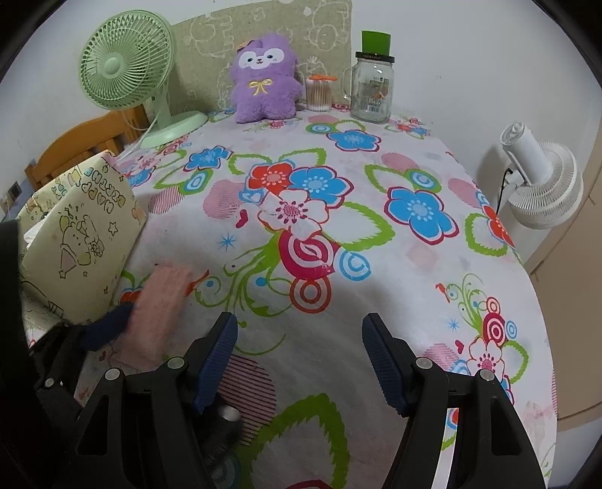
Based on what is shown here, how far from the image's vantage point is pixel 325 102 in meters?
0.408

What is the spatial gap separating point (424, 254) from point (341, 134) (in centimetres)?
25.0

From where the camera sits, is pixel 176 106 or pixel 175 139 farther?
pixel 176 106

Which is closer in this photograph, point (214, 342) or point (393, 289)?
point (214, 342)

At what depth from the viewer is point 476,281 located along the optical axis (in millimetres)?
156

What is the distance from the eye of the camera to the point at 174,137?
15.07 inches

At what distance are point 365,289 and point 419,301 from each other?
0.139 ft

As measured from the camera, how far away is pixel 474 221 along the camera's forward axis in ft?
0.660

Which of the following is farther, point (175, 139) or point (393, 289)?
point (175, 139)

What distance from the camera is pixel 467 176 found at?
0.859ft

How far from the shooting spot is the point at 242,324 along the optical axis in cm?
14.8

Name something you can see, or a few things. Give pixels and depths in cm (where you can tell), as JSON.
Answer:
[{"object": "white fan", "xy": [542, 180]}, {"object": "wooden chair", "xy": [75, 147]}, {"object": "green desk fan", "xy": [124, 63]}, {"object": "floral tablecloth", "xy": [376, 285], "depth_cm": 16.1}, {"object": "patterned beige panel", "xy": [261, 30]}, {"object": "glass jar", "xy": [371, 90]}]

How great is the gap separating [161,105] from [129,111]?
0.608ft

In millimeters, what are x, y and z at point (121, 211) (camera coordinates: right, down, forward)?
(-175, -45, 175)

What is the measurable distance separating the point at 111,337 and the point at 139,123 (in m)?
0.637

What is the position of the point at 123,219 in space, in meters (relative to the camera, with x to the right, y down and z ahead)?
(-0.174, -0.038, 0.179)

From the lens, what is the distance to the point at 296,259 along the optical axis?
0.588ft

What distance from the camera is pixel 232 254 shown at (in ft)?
0.608
